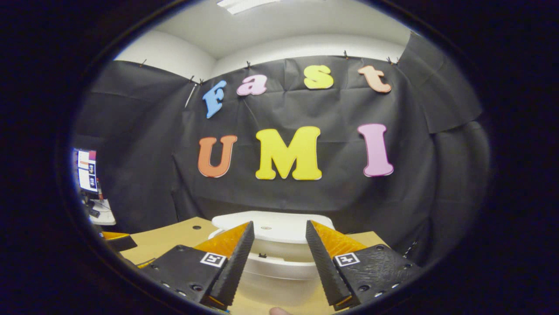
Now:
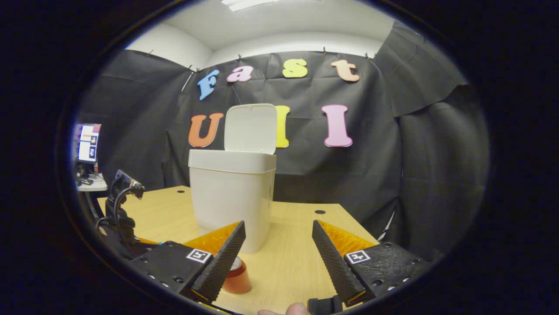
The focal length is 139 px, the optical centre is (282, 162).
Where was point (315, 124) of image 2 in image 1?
[351, 149]
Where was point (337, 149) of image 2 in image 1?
[377, 179]
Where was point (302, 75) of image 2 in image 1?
[328, 86]
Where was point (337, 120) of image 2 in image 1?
[376, 143]
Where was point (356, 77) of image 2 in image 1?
[387, 87]
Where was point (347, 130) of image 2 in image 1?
[388, 154]
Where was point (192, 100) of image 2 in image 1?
[198, 118]
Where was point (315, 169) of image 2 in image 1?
[353, 203]
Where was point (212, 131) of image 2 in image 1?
[226, 158]
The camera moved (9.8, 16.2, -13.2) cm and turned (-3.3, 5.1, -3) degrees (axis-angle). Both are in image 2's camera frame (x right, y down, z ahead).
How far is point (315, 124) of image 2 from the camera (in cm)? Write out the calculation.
Same point in image 1: (351, 149)
Lens distortion: too large to triangulate
Depth: about 78.2 cm
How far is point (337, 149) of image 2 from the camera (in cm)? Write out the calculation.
Same point in image 1: (377, 179)
Lens distortion: too large to triangulate
Depth: about 74.5 cm
